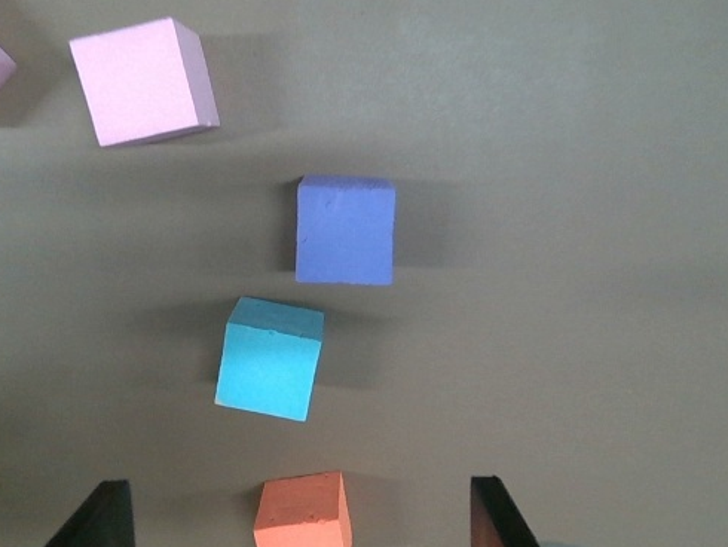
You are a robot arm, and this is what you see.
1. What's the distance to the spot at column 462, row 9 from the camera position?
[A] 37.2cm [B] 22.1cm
A
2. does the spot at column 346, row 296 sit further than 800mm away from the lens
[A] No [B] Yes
A
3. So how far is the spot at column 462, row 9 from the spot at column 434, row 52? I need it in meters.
0.031m
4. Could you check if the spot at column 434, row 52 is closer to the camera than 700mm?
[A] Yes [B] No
A
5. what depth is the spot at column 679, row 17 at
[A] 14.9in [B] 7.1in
A
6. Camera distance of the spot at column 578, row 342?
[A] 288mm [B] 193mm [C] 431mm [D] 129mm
C
